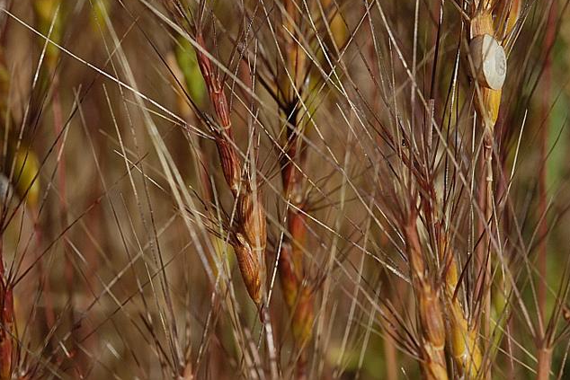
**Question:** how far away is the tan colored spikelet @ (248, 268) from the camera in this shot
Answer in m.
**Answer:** 0.194 m

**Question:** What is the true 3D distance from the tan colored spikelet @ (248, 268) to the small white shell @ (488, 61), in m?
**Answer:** 0.049 m

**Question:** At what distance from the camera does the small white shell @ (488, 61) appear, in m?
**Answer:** 0.180 m

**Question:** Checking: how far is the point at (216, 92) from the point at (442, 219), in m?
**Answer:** 0.039 m

